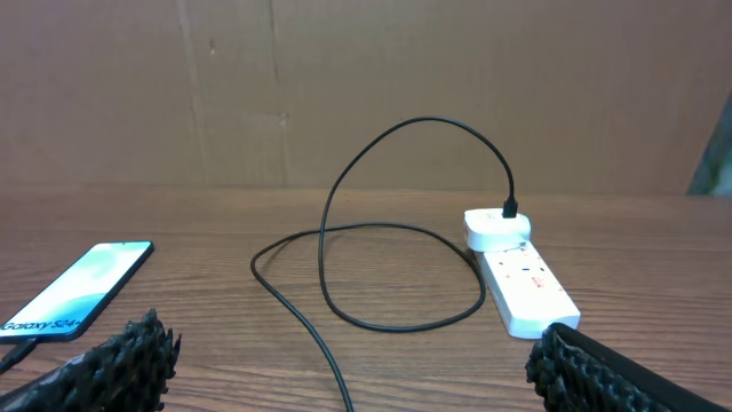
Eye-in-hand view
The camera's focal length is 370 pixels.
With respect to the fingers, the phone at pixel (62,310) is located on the left.
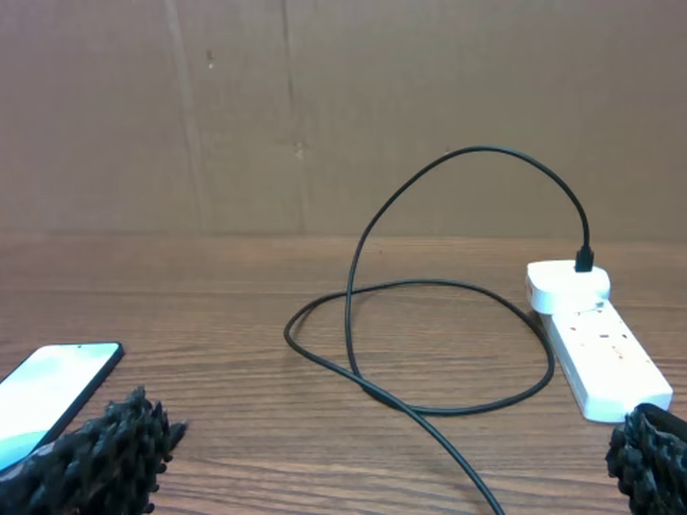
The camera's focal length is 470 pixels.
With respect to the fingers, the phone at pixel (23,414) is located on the left.
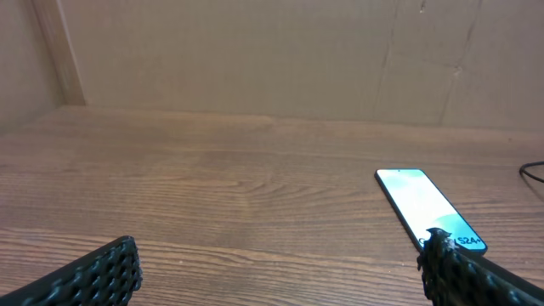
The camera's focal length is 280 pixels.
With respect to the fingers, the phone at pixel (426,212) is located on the right.
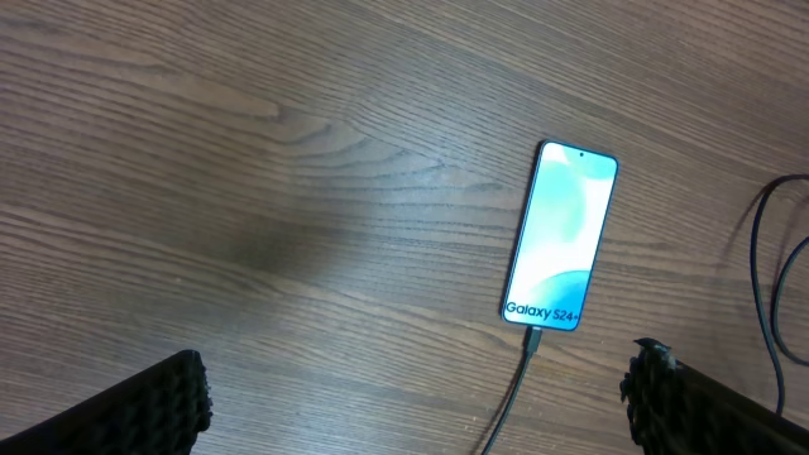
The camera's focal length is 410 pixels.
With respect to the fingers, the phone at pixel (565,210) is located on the right.
